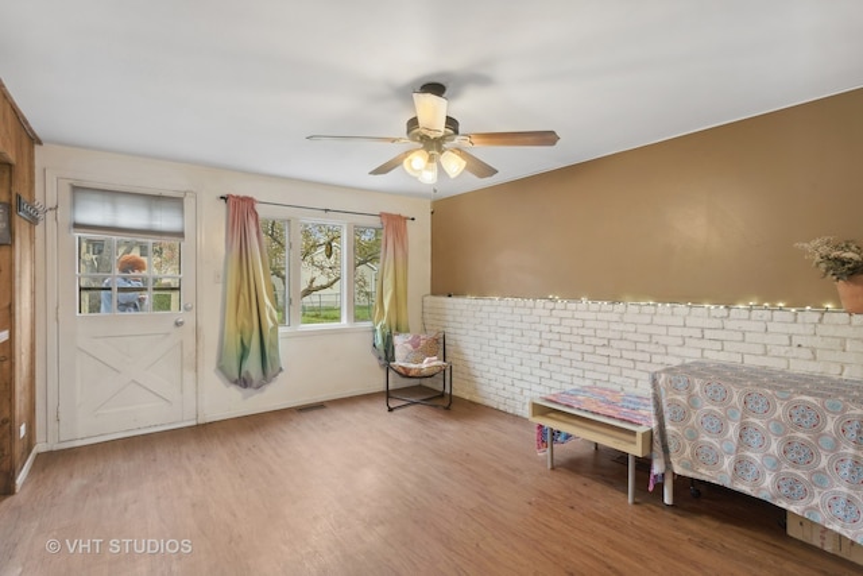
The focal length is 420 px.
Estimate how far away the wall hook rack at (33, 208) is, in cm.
291.2
